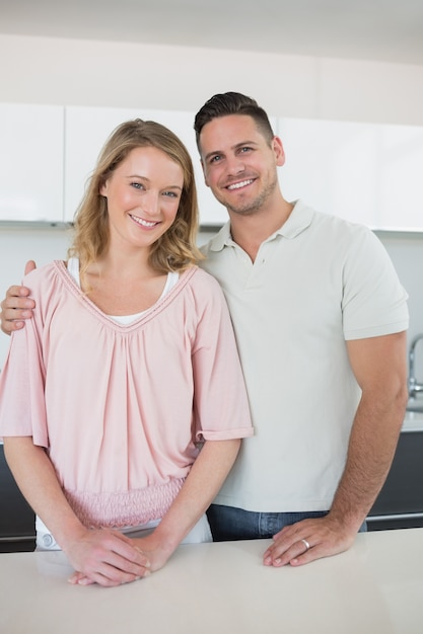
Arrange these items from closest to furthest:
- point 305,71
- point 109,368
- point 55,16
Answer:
1. point 109,368
2. point 55,16
3. point 305,71

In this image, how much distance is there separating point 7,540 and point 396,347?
186 cm

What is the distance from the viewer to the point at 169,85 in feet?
11.0

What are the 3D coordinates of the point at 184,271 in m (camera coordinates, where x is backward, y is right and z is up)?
(-1.58, -0.06, 0.10)

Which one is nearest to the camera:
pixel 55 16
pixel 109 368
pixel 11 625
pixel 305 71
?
pixel 11 625

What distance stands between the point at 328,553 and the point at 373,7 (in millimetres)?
2346

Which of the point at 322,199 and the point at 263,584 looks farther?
the point at 322,199

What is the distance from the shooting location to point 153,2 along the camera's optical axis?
9.18ft

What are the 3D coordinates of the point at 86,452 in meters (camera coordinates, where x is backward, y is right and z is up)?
(-1.41, -0.25, -0.27)

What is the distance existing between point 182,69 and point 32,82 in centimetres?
70

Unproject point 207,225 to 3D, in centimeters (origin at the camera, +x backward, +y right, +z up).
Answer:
(-305, -2, 40)

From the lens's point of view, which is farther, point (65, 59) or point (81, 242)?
point (65, 59)

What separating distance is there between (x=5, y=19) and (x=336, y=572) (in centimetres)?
270

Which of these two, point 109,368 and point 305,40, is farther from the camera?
point 305,40

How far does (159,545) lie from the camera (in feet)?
4.31

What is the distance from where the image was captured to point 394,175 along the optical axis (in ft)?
10.5

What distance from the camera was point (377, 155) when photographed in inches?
125

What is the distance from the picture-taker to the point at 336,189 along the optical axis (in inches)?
123

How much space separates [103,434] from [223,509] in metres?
0.42

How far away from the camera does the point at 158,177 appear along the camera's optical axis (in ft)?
4.99

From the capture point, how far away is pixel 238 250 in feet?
5.66

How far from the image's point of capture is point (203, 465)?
1449mm

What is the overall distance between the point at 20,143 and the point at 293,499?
6.29 ft
